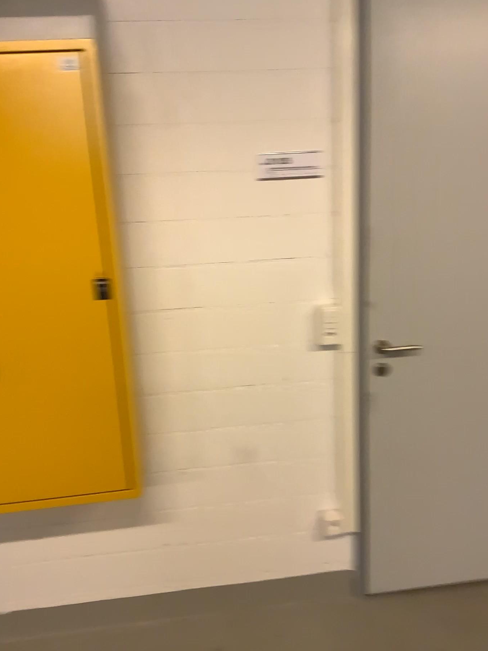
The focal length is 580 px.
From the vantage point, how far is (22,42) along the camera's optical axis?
4.86 ft

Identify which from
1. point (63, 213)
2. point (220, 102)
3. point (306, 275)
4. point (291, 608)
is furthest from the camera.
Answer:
point (291, 608)

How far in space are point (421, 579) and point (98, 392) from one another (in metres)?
1.56

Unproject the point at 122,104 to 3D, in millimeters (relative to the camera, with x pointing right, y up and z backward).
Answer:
(-382, 696, -1816)

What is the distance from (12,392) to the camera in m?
1.64

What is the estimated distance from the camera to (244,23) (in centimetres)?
182

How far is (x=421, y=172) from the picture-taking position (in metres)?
2.00

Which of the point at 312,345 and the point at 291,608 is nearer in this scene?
the point at 312,345

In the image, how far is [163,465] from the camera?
2103mm

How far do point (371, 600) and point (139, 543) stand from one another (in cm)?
93

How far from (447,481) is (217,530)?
3.04 feet

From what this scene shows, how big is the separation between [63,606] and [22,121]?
1727 millimetres

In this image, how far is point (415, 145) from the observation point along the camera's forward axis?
6.50 ft

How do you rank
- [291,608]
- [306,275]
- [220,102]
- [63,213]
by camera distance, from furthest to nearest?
[291,608]
[306,275]
[220,102]
[63,213]

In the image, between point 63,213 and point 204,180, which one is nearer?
point 63,213

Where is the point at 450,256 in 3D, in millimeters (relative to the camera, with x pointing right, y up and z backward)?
(749, 249, -2090)

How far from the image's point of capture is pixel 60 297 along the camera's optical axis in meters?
1.61

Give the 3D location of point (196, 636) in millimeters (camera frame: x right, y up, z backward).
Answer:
(-175, -1134, -2121)

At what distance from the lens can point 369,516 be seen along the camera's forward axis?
2272 mm

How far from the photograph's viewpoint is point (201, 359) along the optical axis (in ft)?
6.69

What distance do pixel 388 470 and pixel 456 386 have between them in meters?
0.41

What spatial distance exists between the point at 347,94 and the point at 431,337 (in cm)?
92
